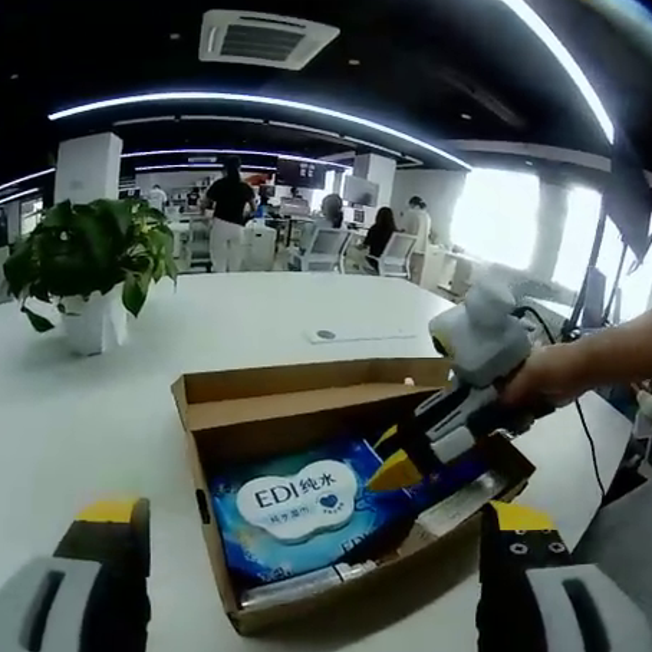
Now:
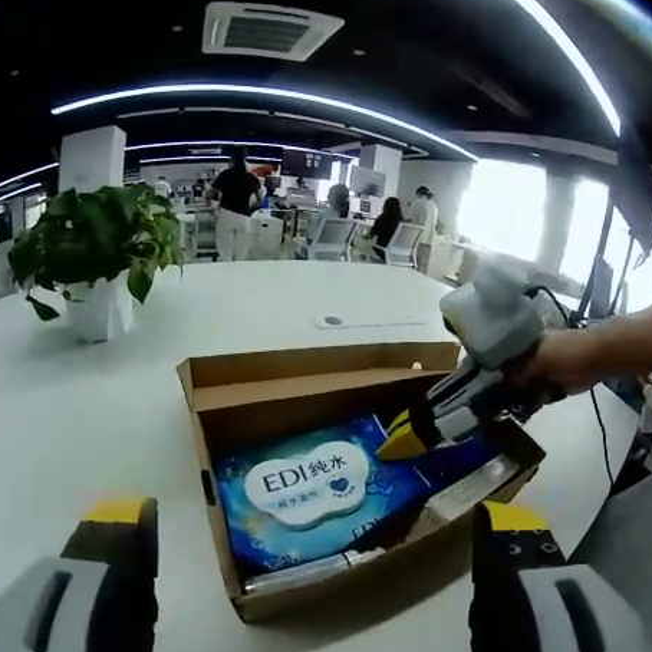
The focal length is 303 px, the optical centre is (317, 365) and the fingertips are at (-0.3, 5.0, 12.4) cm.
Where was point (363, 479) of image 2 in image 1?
[352, 496]
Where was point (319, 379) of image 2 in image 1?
[310, 396]
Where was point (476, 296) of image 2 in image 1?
[465, 317]
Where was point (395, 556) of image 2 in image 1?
[386, 571]
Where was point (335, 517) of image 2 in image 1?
[325, 532]
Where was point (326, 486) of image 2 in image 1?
[317, 502]
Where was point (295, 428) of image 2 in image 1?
[286, 446]
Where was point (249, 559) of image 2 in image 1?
[243, 571]
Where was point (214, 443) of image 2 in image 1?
[208, 461]
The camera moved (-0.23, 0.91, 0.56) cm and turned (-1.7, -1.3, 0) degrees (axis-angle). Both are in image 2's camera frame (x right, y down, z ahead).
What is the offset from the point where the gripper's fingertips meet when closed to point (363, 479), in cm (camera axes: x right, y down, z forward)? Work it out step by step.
Same point in image 1: (352, 496)
Lens distortion: small
With the camera's turn undone = (352, 496) rotated by (1.7, 1.3, 0) degrees = (359, 486)
Parallax in y = 486 - 479 = 7 px, too small to triangulate
Depth: about 25.0 cm
Right of the camera: about 4.0 cm
Down from the camera: about 10.0 cm
Offset = (right, down, depth) - fingertips = (4.0, 10.0, 25.0) - (-0.3, 5.0, 12.4) = (4.3, 5.0, 12.6) cm
If I closed now, would that point be between the fingertips? no
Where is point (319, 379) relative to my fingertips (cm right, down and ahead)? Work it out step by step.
Same point in image 1: (310, 396)
Lens distortion: small
With the camera's turn undone = (310, 396) rotated by (1.7, 1.3, 0) degrees = (317, 387)
Parallax in y = 387 - 379 = 8 px, too small to triangulate
Depth: about 38.8 cm
Right of the camera = (x - centre x) * depth / focal length = (319 - 317) * 38.8 / 303 = 0.3 cm
Down from the camera = (y - centre y) * depth / focal length = (379 - 365) * 38.8 / 303 = 1.8 cm
Offset = (right, down, depth) - fingertips = (0.3, 1.8, 38.8) - (-0.3, 5.0, 12.4) = (0.6, -3.2, 26.4) cm
If I closed now, would that point be between the fingertips? no
